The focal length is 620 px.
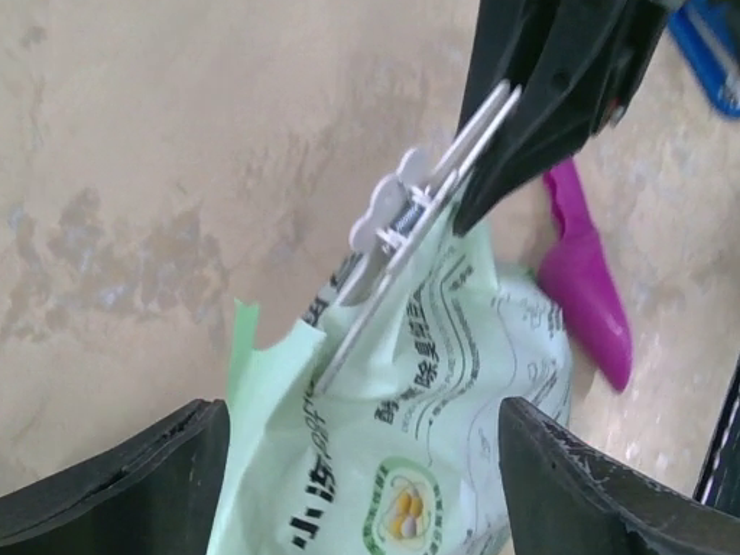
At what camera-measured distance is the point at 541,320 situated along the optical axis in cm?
32.4

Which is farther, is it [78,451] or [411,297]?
[78,451]

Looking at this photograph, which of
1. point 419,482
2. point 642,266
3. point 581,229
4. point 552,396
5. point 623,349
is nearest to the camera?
point 419,482

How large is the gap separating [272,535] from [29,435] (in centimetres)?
32.4

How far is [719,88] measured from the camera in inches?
20.05

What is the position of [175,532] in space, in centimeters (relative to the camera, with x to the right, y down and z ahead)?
(-3.5, 4.6, 11.1)

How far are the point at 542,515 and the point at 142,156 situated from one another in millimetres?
478

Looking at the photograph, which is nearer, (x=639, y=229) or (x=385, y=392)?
(x=385, y=392)

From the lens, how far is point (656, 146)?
1.659ft

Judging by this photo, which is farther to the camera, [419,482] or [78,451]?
[78,451]

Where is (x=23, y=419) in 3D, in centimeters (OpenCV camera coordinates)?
(-25.4, 10.5, 45.9)

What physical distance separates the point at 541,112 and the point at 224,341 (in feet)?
1.00

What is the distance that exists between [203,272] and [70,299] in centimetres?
10.3

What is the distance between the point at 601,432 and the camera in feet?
1.47

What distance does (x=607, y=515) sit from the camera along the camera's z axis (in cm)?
7.7

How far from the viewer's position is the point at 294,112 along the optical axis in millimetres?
518

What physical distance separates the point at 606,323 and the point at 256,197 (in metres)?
0.28

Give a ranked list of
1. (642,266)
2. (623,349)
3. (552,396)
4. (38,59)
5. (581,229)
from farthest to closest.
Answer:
(38,59) > (642,266) > (581,229) > (623,349) > (552,396)

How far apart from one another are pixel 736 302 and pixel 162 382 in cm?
44.5

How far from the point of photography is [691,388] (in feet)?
1.50

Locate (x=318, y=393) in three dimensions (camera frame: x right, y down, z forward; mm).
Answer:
(-20, 46, 244)

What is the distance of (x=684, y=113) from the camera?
0.51 metres

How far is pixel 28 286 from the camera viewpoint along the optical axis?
0.48 meters
